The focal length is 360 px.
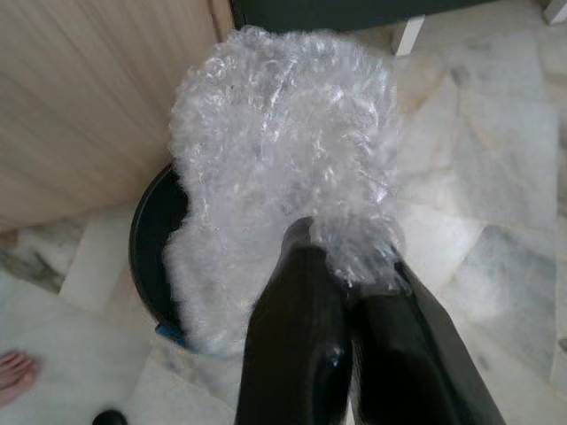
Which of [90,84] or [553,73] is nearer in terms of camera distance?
[90,84]

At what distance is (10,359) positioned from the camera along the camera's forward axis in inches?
26.59

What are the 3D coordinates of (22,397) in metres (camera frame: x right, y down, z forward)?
(-0.486, 0.346, 0.662)

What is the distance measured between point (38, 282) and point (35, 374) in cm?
17.3

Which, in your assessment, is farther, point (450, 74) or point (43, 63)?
point (450, 74)

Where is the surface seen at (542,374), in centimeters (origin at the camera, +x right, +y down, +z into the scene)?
(47.3, 29.8, 64.9)

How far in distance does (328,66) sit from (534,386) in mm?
776

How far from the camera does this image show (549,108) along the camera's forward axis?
806mm

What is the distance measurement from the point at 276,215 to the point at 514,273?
74.3cm

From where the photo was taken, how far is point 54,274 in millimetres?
724

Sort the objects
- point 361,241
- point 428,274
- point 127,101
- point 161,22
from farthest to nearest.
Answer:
point 428,274 > point 127,101 > point 161,22 > point 361,241

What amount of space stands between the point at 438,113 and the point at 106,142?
68.3cm

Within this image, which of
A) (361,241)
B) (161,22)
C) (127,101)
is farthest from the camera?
(127,101)

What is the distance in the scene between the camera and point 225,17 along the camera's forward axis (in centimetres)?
33.2

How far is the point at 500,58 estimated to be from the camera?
2.736ft

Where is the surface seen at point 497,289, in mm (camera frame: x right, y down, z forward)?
(414, 154, 686)

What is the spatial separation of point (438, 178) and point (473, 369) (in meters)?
0.757

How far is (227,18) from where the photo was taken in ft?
1.102

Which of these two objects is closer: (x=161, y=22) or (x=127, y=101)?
(x=161, y=22)

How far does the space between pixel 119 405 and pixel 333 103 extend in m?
0.743

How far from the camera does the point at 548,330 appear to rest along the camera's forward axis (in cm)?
66.7

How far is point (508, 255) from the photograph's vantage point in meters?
0.703

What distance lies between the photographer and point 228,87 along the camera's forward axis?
0.462 feet
